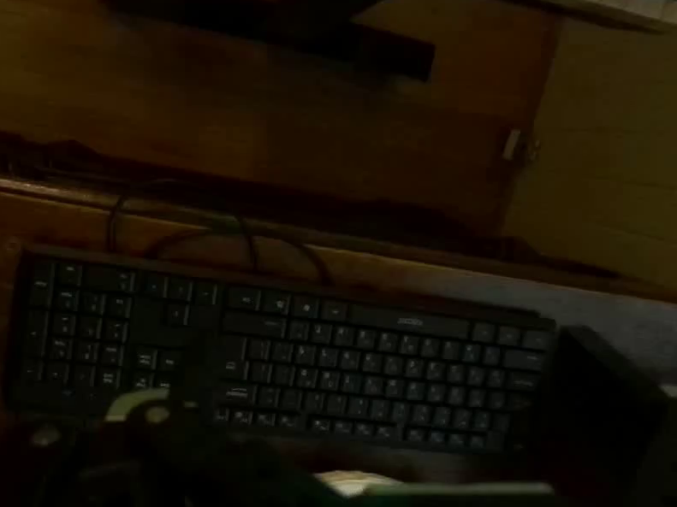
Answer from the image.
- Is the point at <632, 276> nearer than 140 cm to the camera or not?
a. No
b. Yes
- b. Yes
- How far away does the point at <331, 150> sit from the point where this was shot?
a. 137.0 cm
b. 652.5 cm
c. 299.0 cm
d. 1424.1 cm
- a. 137.0 cm
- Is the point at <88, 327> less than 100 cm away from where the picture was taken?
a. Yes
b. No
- a. Yes
